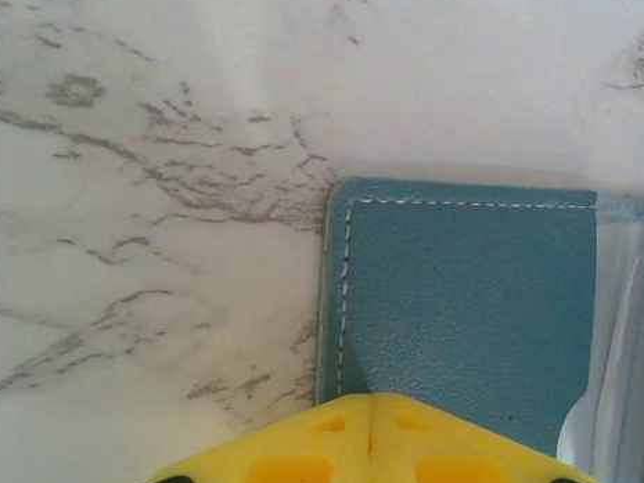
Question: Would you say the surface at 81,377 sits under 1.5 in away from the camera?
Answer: no

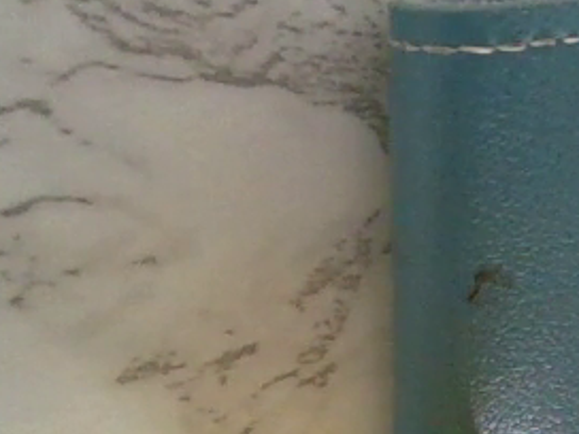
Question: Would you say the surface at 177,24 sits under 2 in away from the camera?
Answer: no

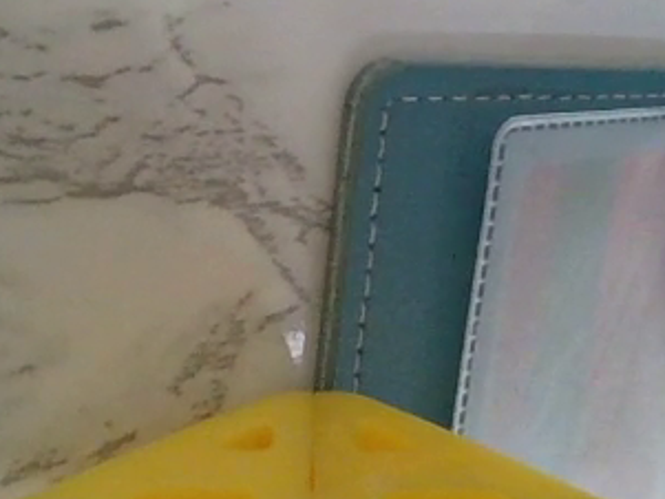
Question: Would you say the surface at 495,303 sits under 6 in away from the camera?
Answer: yes

